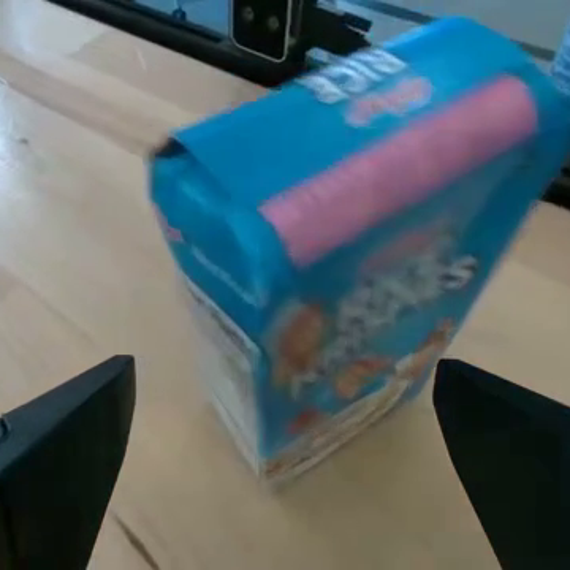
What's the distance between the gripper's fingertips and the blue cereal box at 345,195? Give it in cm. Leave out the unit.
4.6
